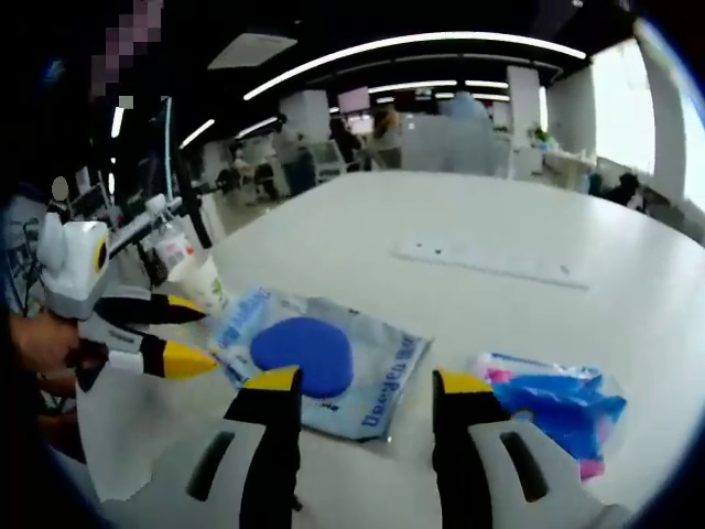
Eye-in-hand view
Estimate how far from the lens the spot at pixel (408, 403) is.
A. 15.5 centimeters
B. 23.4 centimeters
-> A
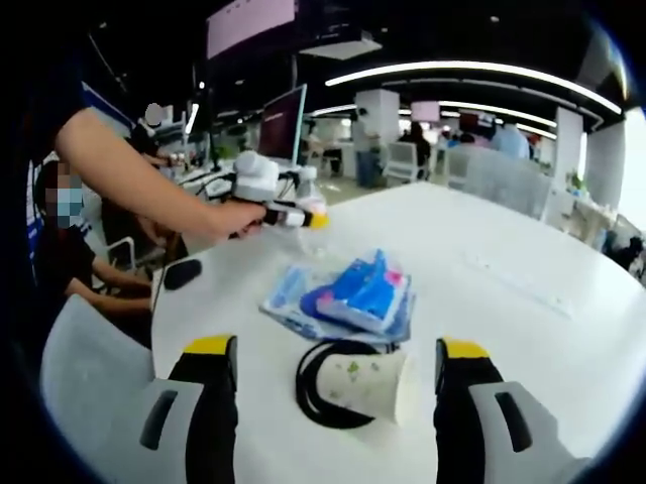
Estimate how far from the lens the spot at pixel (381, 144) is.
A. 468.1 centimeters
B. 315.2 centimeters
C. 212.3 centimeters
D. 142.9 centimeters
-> B
